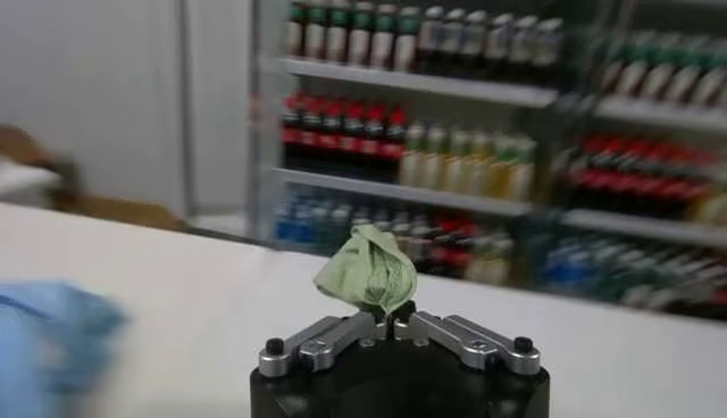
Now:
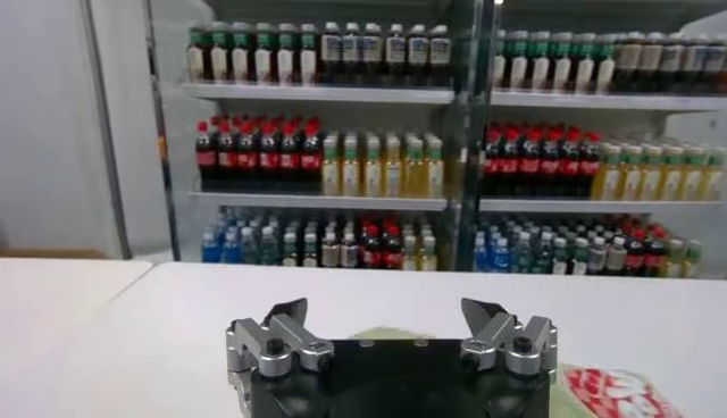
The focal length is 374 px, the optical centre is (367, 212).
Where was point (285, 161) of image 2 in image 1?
[367, 147]
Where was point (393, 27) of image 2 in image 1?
[502, 18]
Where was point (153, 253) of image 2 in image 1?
[220, 215]
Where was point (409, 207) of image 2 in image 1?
[486, 208]
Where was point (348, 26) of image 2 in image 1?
[452, 12]
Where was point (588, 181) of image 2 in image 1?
[684, 206]
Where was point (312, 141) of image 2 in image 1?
[397, 129]
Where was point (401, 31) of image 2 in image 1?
[510, 22]
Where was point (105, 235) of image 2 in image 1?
[172, 194]
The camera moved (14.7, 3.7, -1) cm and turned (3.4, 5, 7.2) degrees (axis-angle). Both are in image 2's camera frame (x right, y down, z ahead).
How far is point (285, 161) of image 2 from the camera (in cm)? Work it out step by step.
Match in image 1: (367, 147)
Lens distortion: small
With the camera's turn undone = (367, 147) rotated by (-3.4, -5, -7.2) degrees = (328, 172)
Disparity in x = 328 - 285 = 43 px
Pixels from centre = 328 - 367 = -39 px
Depth = (focal length * move right - pixels from centre * move ahead) / disparity = (374 * 14.7 - (-39) * (-1)) / 43 = (5497.8 - 39) / 43 = 5458.8 / 43 = 126.9 cm
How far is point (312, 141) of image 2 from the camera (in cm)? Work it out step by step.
Match in image 1: (397, 129)
Lens distortion: small
With the camera's turn undone = (397, 129) rotated by (-3.4, -5, -7.2) degrees = (355, 151)
Disparity in x = 355 - 312 = 43 px
Pixels from centre = 355 - 367 = -12 px
Depth = (focal length * move right - pixels from centre * move ahead) / disparity = (374 * 14.7 - (-12) * (-1)) / 43 = (5497.8 - 12) / 43 = 5485.8 / 43 = 127.6 cm
